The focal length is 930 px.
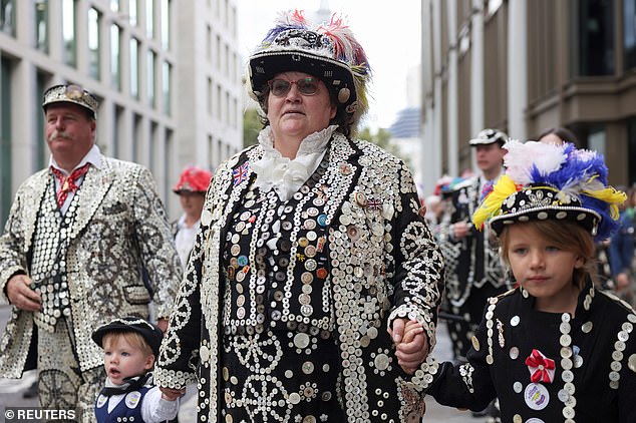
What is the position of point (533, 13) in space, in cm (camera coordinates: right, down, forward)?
(470, -433, 2041)

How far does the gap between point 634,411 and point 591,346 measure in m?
0.25

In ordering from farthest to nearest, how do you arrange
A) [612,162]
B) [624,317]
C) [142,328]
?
1. [612,162]
2. [142,328]
3. [624,317]

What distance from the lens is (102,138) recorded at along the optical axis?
30562 mm

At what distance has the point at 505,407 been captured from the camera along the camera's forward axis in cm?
330

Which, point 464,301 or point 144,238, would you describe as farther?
point 464,301

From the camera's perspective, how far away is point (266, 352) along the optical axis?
332 cm

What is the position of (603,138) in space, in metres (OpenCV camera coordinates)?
(5.36, -1.37, 17.56)

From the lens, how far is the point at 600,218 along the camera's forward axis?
10.7 feet

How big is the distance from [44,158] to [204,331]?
74.0 ft

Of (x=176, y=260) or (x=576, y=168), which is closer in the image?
(x=576, y=168)

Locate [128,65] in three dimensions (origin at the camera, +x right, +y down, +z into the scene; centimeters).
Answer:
(-675, -521, 3338)

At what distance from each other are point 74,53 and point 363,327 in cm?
2615

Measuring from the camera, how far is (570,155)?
11.0 feet

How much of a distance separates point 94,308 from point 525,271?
2.44m

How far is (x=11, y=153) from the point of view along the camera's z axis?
23.0 metres

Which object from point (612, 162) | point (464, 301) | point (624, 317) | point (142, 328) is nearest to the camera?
point (624, 317)

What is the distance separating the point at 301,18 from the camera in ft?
12.3

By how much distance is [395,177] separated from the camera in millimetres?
3545

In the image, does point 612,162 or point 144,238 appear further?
point 612,162

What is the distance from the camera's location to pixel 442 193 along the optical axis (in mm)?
9195

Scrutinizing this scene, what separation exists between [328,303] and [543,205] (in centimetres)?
82

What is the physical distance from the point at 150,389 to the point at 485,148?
3.67 metres
